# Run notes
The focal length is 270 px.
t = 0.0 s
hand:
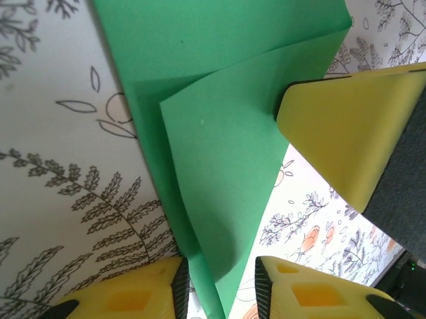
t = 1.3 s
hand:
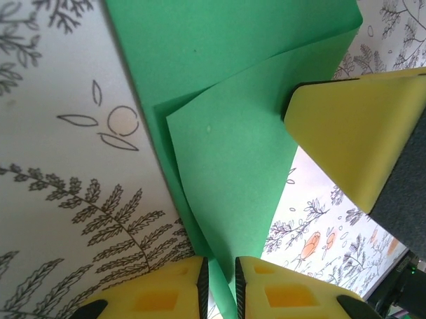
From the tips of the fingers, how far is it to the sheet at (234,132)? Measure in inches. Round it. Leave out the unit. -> 2
